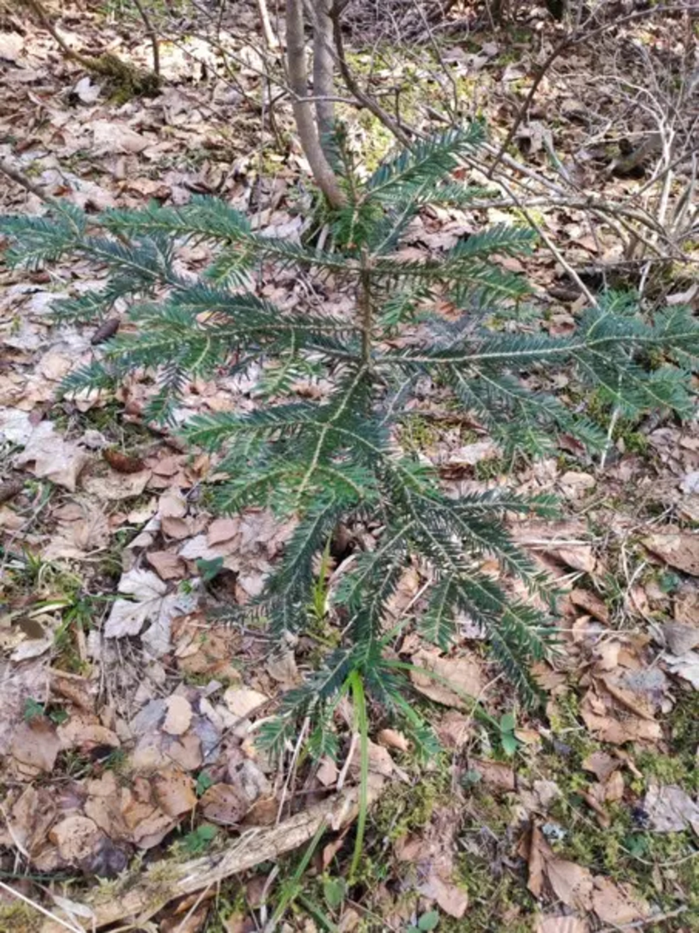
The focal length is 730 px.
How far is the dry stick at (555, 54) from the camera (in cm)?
77.3
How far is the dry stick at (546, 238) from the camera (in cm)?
94.1
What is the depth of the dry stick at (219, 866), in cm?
57.8
